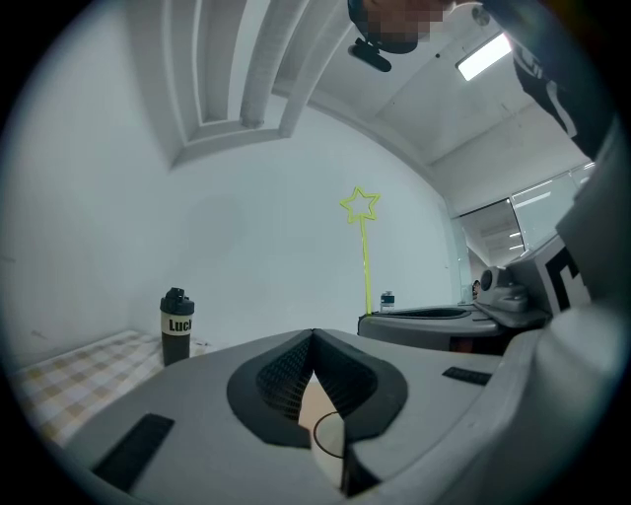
the spot at pixel column 282, row 153 compared to the star at column 361, row 204, nearer - the spot at pixel column 282, row 153
deeper object, the spot at pixel column 351, row 282 vs the spot at pixel column 442, row 239 - the spot at pixel column 442, row 239
larger camera distance the spot at pixel column 409, row 168 or the spot at pixel column 365, row 299 - the spot at pixel column 409, row 168
foreground pick, the spot at pixel column 411, row 253 vs the spot at pixel column 296, row 301 - the spot at pixel column 296, row 301
the star at column 361, row 204 → the spot at pixel column 351, row 282 length - 50.2 cm
